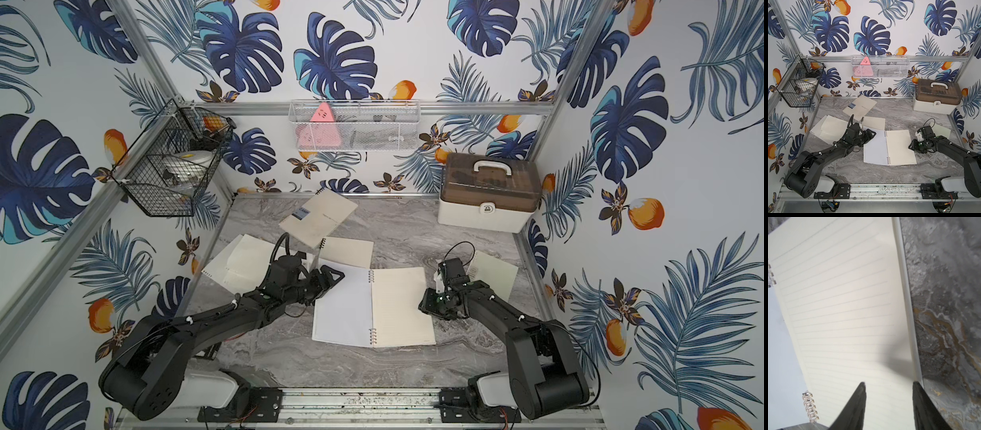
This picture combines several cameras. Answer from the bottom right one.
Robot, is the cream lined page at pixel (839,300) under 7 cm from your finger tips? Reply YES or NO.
NO
